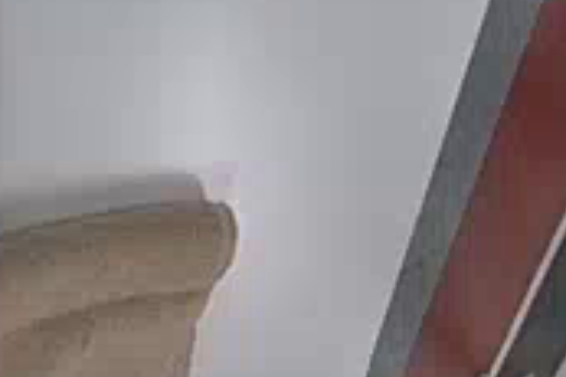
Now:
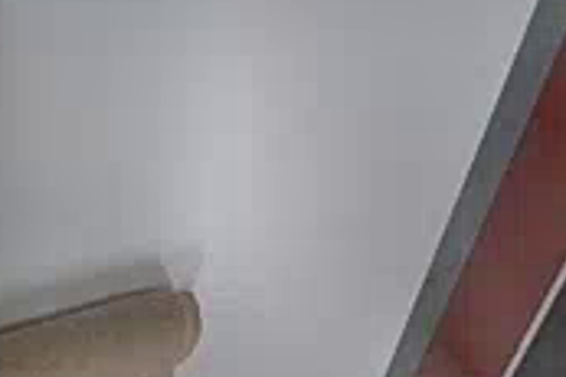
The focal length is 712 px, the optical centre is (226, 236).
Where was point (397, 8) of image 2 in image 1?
out of view
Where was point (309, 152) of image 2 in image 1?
[287, 93]
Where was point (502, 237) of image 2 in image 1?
[486, 219]
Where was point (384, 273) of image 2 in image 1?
[371, 228]
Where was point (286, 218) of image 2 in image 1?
[267, 165]
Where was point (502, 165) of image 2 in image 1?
[483, 146]
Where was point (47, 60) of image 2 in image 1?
out of view
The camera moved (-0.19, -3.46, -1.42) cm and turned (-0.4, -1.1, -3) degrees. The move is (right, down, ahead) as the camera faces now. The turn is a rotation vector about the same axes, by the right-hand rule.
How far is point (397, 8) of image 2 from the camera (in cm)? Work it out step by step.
Match in image 1: out of view, so can't triangulate
Depth by eye ~ 40.6 cm
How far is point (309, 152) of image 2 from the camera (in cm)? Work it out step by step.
Match in image 1: (287, 93)
Lens distortion: small
Corrected for the turn = (287, 93) rotated by (0.4, 1.1, 3) degrees = (308, 91)
Shift in y = 91 - 152 = -61 px
Pixels from centre = 91 - 236 = -145 px
Depth = (focal length * move down - pixels from centre * move ahead) / shift = (712 * (-3.46) - (-145) * (-1.42)) / (-61) = (-2463.52 - 205.9) / (-61) = -2669.42 / (-61) = 43.8 cm
